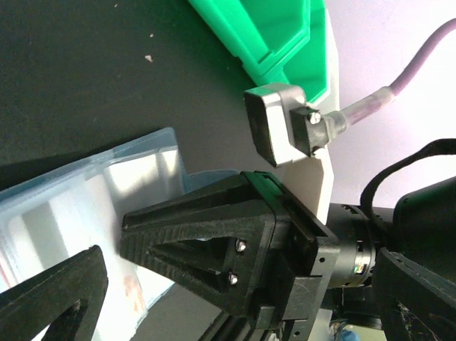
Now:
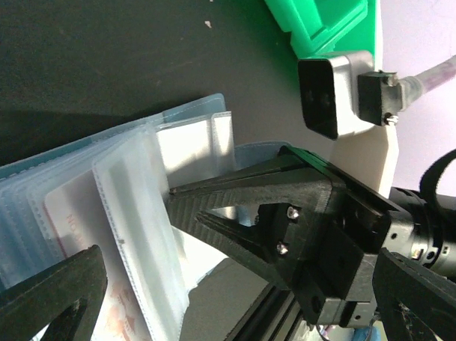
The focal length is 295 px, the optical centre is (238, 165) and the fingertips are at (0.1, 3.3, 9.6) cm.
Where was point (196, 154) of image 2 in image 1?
[146, 187]
